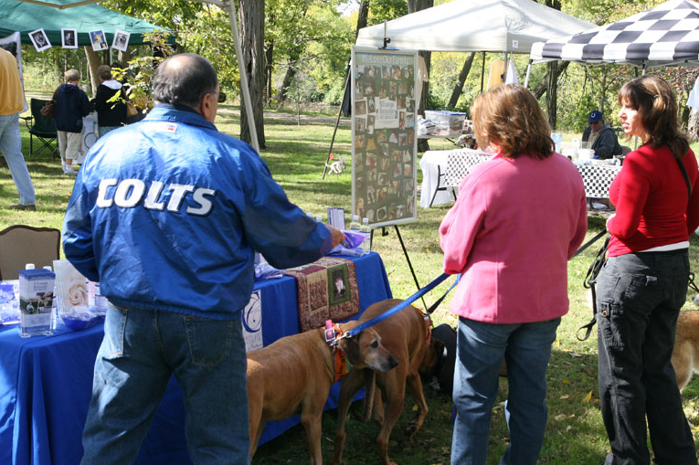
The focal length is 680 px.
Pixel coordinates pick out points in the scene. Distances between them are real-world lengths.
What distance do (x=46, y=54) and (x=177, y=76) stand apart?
1074 inches

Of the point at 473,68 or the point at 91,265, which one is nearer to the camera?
the point at 91,265

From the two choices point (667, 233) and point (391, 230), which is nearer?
point (667, 233)

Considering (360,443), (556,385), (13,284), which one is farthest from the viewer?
(556,385)

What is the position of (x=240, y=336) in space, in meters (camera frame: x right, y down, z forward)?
(-0.35, 0.34, 2.20)

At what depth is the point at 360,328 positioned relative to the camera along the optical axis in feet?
10.1

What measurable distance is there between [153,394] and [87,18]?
11.5 meters

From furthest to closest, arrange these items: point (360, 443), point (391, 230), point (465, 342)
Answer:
point (391, 230), point (360, 443), point (465, 342)

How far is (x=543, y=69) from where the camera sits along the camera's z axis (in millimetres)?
40332

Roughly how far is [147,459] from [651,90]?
2.62 m

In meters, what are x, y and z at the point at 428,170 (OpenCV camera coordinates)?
(1.18, -0.92, 10.08)

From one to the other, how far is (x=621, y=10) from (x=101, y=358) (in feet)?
80.7

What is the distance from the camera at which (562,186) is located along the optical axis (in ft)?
8.12

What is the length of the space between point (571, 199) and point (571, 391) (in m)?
2.31

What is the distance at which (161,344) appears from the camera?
2065 mm

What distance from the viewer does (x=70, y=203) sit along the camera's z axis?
2.17 metres

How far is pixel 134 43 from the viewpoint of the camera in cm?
1211

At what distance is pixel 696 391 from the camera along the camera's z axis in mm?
4464

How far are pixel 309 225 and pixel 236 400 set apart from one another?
2.02 feet

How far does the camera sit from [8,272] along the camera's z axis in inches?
146

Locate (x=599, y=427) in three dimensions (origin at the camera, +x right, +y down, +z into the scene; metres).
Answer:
(1.45, 1.13, 3.93)

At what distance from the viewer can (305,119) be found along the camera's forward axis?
94.7 ft

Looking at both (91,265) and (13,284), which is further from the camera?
(13,284)
